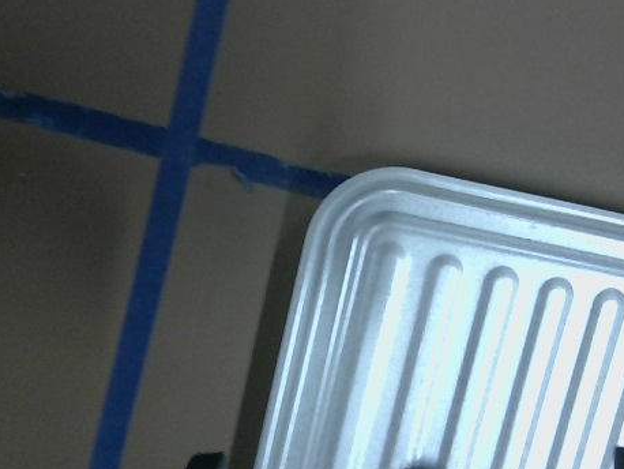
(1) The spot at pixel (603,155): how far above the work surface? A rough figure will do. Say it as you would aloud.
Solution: Zero inches.
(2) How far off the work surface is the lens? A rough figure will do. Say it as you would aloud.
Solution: Eight inches.
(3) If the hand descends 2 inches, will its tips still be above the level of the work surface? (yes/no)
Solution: Yes.
